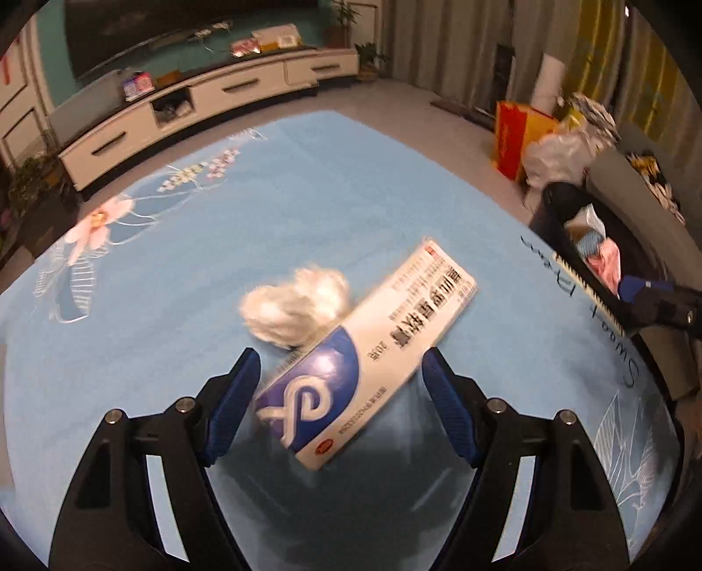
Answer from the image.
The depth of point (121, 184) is 1.044 m.
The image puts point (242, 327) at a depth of 0.149 m.
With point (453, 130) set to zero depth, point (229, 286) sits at -1.119 m.
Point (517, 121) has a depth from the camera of 0.802 m.
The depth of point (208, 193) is 0.223 m.
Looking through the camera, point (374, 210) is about 0.205 m away.
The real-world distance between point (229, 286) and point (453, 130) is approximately 1.597 m.
